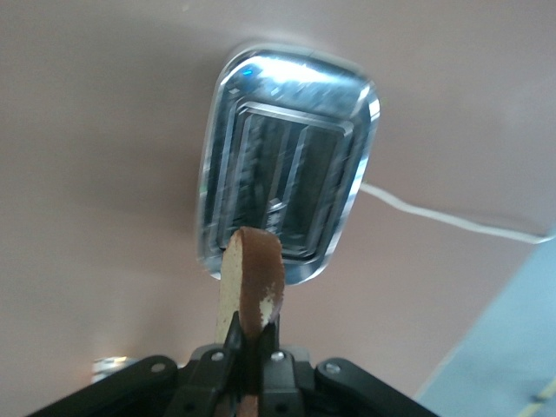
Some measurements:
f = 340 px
Do you have the bread in sight? Reply YES or NO.
YES

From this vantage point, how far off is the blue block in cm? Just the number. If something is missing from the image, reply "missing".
missing

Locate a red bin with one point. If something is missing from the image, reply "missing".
missing

